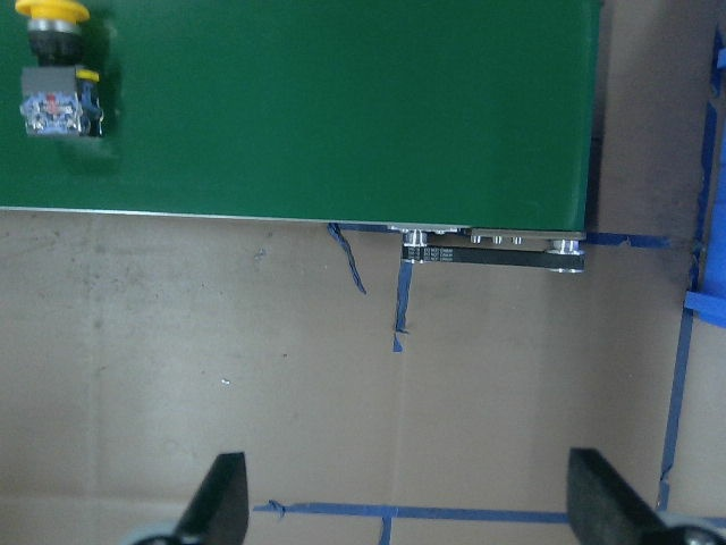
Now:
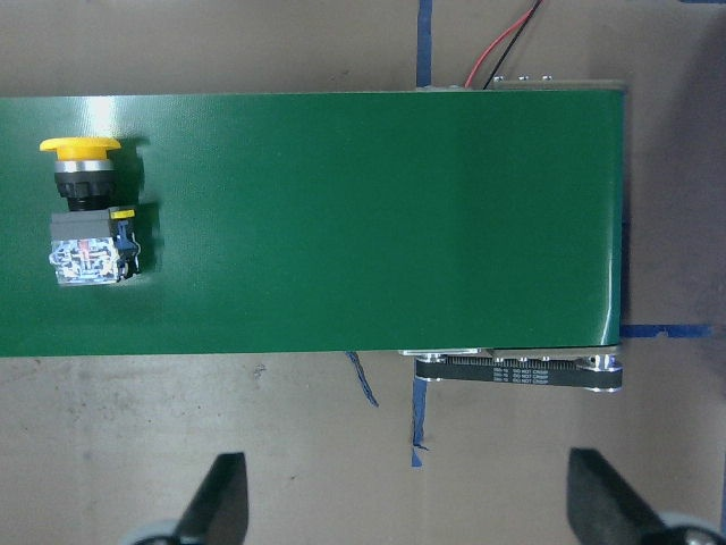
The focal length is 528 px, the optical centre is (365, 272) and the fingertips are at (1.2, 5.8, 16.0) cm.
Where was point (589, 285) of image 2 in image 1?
[561, 168]
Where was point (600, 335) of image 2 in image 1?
[567, 219]
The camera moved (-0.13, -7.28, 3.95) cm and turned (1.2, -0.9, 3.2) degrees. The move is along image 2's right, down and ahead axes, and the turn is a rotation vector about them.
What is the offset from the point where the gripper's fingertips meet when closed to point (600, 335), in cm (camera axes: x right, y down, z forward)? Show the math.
In image 1: (567, 219)
Lens distortion: small
Without the rotation = (567, 219) rotated by (-1.2, 0.9, -3.2) degrees = (573, 218)
Parallax in y = 218 - 335 = -117 px
Pixels from centre = 218 - 272 = -54 px
Depth = (focal length * move down - pixels from centre * move ahead) / parallax = (528 * (-7.28) - (-54) * 3.95) / (-117) = (-3843.84 - (-213.3)) / (-117) = -3630.54 / (-117) = 31.0 cm
Right of the camera = (x - centre x) * depth / focal length = (600 - 365) * 31.0 / 528 = 13.8 cm
Down from the camera = (y - centre y) * depth / focal length = (335 - 272) * 31.0 / 528 = 3.7 cm
Offset = (right, down, depth) - fingertips = (13.8, 3.7, 31.0) - (1.2, 5.8, 16.0) = (12.6, -2.1, 15.0) cm
Between the fingers? no
